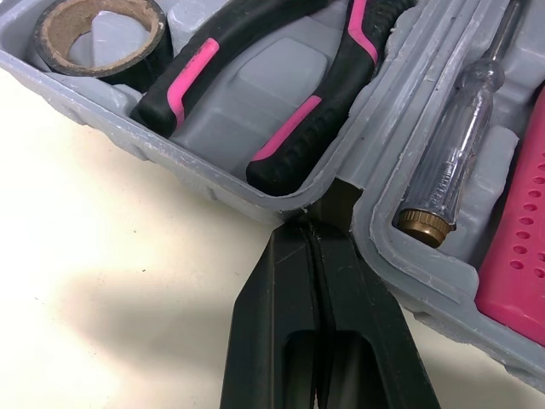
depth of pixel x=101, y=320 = 99 mm
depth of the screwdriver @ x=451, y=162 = 94 mm
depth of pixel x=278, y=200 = 82 mm
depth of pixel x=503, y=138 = 102 mm
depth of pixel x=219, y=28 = 105 mm
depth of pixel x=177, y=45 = 112 mm
